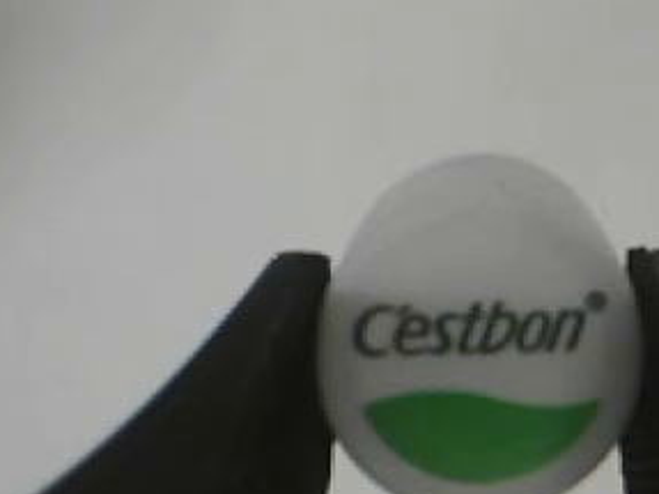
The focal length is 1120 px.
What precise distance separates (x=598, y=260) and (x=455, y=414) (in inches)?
0.74

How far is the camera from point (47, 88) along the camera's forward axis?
0.250 metres

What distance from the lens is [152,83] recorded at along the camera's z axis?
24.3cm

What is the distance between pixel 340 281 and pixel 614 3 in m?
0.131

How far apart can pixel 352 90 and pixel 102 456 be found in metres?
0.154

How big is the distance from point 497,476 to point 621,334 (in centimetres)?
1.7

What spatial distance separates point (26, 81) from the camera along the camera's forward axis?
25.1 centimetres

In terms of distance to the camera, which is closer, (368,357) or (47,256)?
(368,357)

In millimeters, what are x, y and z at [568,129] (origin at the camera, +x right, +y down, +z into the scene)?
(47, -23, 221)

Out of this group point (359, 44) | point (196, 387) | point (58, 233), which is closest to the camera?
point (196, 387)

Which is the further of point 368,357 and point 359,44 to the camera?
point 359,44

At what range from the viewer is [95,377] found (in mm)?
263

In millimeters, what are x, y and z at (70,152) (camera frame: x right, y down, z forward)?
(-55, -21, 252)

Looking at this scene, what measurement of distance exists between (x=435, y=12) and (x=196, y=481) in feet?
0.518

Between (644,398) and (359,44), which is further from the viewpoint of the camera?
(359,44)

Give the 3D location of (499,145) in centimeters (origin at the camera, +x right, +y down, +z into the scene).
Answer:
(3.4, -2.0, 22.5)

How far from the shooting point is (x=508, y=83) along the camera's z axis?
0.222m

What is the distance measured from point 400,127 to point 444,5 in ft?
0.088

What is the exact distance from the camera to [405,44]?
227 millimetres

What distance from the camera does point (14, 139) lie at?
25.5 cm

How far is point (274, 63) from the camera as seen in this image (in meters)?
0.235

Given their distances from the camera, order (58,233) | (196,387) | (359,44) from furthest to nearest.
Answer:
1. (58,233)
2. (359,44)
3. (196,387)

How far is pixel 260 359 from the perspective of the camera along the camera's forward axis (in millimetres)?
97
